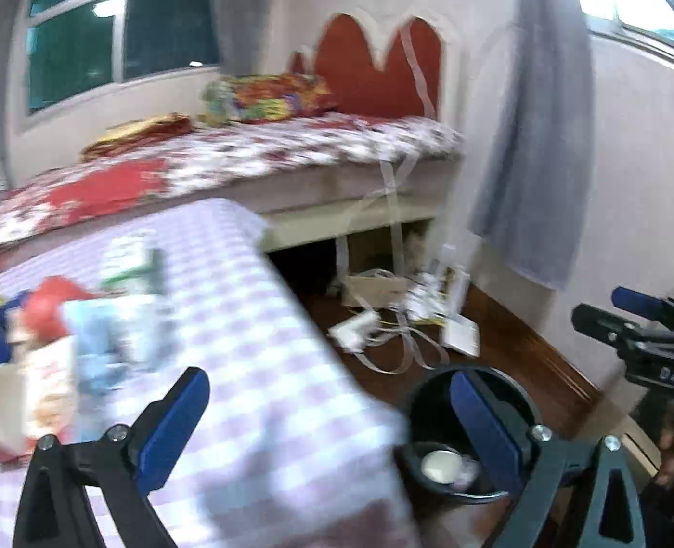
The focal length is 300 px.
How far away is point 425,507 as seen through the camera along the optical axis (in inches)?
15.59

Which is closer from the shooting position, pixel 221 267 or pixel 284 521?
pixel 284 521

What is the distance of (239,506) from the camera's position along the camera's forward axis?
11.2 centimetres

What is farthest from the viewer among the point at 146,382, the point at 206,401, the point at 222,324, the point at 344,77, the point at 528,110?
the point at 344,77

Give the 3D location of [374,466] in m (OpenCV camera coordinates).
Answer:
(0.022, 0.107, 0.139)

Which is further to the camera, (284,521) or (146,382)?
(146,382)

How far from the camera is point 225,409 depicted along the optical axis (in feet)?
0.54

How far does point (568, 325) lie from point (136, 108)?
98.04 inches

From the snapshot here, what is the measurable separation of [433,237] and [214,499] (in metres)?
1.02

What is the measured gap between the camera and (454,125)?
793mm

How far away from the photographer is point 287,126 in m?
0.91

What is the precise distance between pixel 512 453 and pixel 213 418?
16.7 centimetres

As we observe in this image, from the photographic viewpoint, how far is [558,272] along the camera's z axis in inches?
19.58

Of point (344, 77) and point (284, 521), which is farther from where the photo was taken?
point (344, 77)

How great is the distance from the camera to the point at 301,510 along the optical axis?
11.5cm

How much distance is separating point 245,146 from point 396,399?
0.67 meters

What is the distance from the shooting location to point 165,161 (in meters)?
0.50

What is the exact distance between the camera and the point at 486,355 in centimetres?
76.6

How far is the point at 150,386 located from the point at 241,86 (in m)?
1.47

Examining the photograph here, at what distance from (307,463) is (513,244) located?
633 millimetres

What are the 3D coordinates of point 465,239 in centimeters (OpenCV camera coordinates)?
(43.7, -11.9, 93.0)

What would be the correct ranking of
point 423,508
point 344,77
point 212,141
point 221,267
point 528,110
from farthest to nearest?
point 344,77, point 212,141, point 528,110, point 423,508, point 221,267

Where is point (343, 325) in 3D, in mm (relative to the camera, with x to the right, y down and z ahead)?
(17, 138, 792)
